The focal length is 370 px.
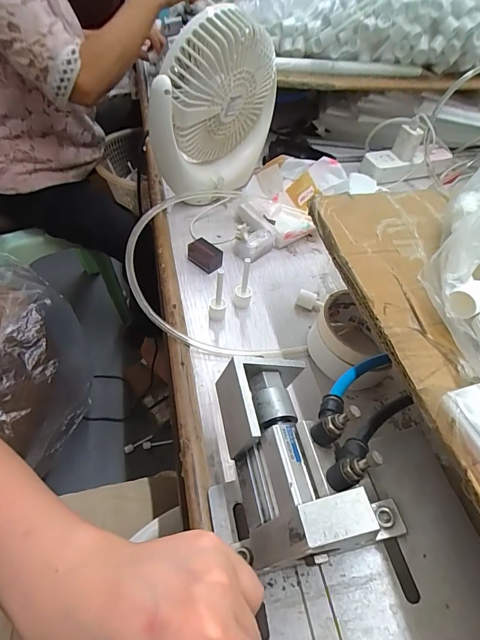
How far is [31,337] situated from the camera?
0.666 metres

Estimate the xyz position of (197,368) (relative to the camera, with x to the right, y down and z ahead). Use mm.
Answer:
(-42, 48, 363)

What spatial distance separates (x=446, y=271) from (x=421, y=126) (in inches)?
18.84

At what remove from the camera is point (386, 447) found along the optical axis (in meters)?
0.262

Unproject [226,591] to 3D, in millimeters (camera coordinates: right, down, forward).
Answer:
(-6, 113, 152)

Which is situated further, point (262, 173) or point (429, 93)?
point (429, 93)

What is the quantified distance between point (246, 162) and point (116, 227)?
1.468ft

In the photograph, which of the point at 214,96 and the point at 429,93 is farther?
the point at 429,93

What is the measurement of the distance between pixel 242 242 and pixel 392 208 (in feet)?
0.631

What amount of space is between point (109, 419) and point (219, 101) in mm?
900

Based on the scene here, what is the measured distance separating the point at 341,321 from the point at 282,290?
8.1 cm

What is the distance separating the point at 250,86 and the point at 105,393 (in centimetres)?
93.0

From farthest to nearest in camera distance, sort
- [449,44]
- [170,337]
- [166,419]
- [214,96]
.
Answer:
[166,419]
[449,44]
[214,96]
[170,337]

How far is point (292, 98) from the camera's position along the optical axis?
27.33 inches

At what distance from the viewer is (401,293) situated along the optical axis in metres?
0.253

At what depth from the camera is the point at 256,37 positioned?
427 mm

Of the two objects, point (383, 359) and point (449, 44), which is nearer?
point (383, 359)

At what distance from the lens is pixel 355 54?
1.965ft

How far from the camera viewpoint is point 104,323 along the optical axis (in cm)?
126.5

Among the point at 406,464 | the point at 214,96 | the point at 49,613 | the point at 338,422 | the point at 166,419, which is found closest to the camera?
the point at 49,613

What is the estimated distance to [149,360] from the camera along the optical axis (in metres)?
1.092

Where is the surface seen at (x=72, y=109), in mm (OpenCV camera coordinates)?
(-352, -442, 784)

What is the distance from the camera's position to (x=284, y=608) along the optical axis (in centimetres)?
22.2
